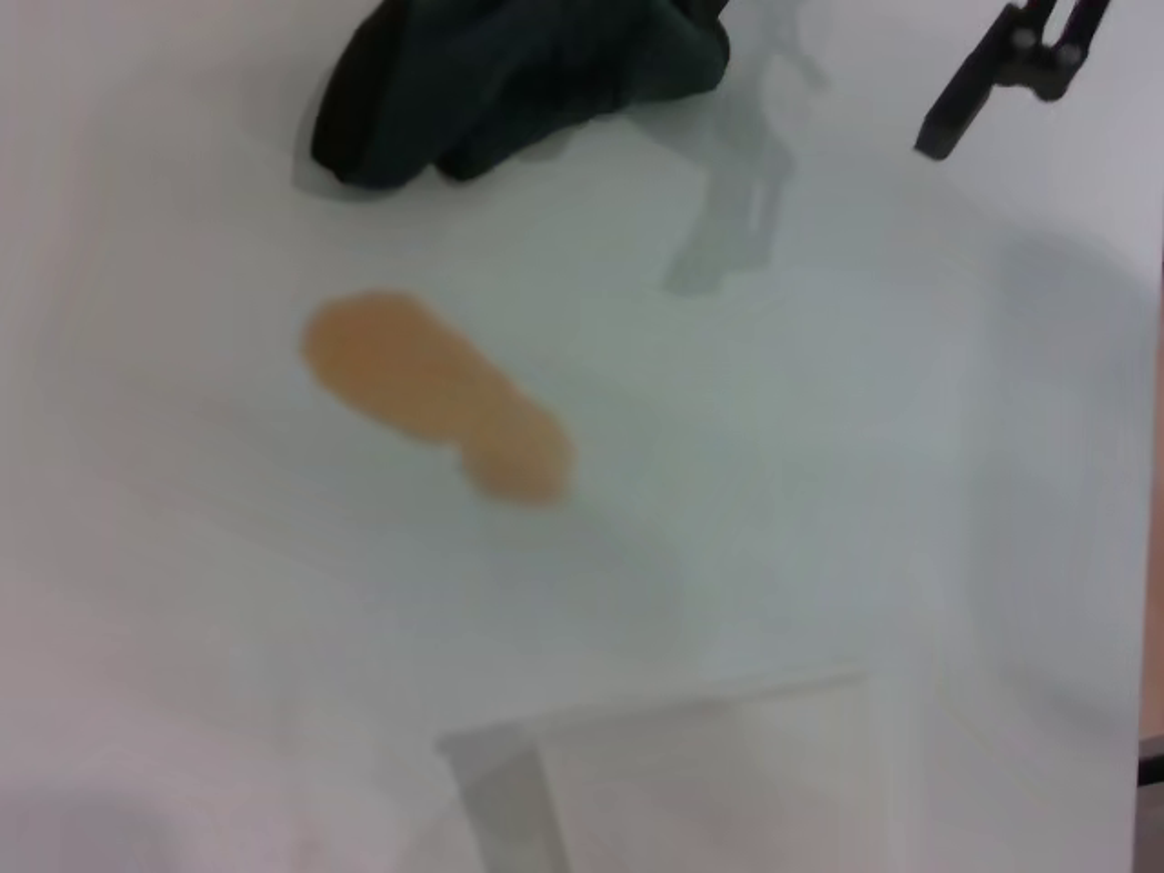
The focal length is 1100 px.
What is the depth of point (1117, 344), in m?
0.380
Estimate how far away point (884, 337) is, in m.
0.345
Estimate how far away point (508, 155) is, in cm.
31.6
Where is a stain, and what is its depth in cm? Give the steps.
Pixel: (435, 397)
Endpoints: (318, 311), (572, 473)
Apparent size = √((572 − 318)² + (473 − 311)²) = 301 px
True size ≈ 7.7 cm
Depth = focal length × true size ÷ apparent size = 1100 × 7.7 ÷ 301 = 28.1 cm
